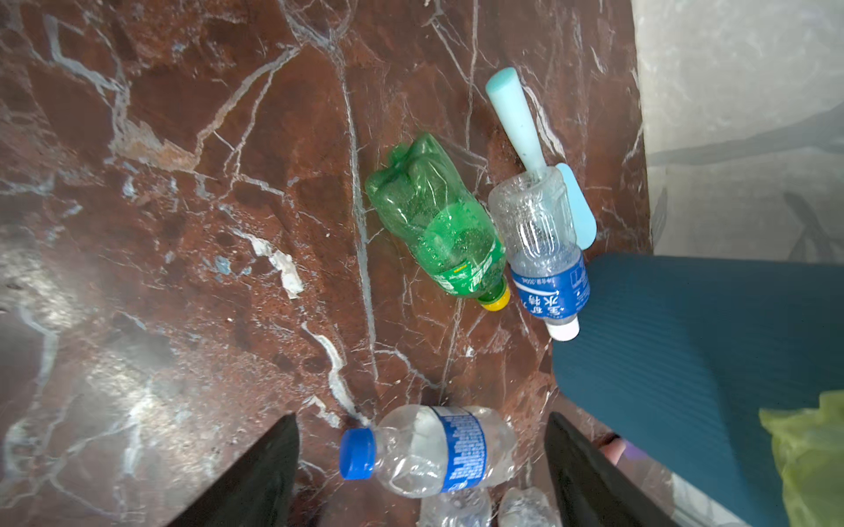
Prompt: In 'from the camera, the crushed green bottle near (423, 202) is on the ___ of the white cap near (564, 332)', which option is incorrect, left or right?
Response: Right

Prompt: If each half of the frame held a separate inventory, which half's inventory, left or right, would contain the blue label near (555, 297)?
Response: Right

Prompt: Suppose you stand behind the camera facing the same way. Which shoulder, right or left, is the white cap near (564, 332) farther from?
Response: Left

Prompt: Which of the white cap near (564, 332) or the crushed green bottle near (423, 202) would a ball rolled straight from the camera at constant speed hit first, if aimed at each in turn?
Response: The crushed green bottle

